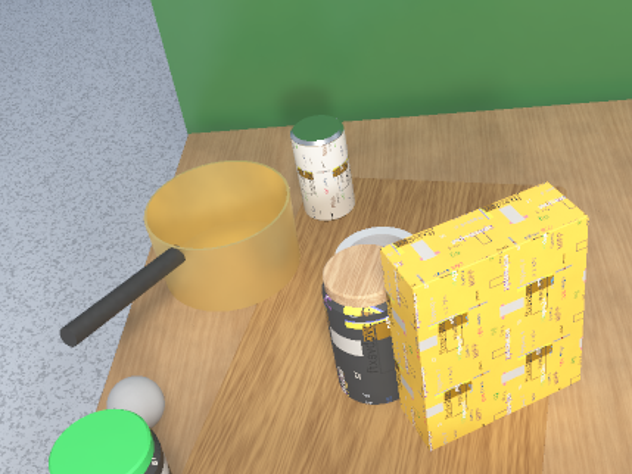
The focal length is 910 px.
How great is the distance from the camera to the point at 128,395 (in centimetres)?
90.4

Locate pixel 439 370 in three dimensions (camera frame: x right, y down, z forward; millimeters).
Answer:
(109, 117, 801)

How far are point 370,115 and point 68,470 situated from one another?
2.569 feet

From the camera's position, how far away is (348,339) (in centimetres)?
85.8

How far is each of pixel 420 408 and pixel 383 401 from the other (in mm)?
72

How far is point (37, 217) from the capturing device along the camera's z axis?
2334mm

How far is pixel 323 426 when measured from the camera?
90.5cm

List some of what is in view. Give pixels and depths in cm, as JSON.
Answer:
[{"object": "jar", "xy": [360, 324], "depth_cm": 83.9}, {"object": "pot", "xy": [204, 223], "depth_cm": 116.7}, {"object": "box", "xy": [486, 311], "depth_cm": 78.3}]

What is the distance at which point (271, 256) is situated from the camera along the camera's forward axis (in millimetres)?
1035

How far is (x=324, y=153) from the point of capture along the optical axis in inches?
42.88

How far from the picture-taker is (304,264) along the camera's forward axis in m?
1.100

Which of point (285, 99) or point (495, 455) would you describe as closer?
point (495, 455)

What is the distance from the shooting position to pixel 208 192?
1146 millimetres

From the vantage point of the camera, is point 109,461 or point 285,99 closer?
point 109,461

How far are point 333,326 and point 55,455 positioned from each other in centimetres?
27.1

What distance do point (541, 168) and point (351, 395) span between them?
0.447 meters

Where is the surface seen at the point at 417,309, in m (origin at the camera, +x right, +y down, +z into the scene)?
(0.083, 0.060, 0.746)

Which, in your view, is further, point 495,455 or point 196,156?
point 196,156
